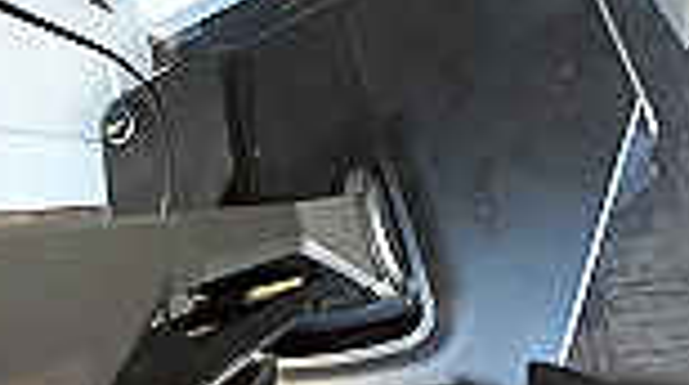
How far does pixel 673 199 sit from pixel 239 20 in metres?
0.838

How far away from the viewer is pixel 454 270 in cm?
38.9

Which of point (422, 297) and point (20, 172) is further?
point (20, 172)

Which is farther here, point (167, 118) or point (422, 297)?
point (167, 118)

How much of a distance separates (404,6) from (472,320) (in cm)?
34.2

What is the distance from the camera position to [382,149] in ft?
1.276

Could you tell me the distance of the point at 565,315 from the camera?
13.83 inches

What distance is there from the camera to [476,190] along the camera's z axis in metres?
0.390

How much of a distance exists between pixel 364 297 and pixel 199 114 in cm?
34.2

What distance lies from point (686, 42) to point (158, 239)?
66.9 cm

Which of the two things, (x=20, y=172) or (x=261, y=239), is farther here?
(x=20, y=172)

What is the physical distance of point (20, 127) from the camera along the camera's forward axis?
1.788 ft

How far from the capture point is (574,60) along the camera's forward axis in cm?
37.2

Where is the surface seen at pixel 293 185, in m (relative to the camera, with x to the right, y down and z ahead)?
(-0.065, -0.008, 0.489)

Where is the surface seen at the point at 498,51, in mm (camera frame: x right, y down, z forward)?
(156, -143, 397)

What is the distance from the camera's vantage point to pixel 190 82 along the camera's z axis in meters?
0.542

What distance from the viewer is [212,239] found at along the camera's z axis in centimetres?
17.9

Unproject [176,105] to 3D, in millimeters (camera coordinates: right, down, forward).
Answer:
(-236, -123, 544)

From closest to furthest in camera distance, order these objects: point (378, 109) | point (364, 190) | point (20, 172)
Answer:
point (364, 190) < point (378, 109) < point (20, 172)

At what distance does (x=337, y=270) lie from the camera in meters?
0.293

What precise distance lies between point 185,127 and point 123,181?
0.131 meters

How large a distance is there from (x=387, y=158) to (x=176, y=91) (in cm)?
34.1

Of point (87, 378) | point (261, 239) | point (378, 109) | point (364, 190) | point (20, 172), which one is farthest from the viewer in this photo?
point (20, 172)
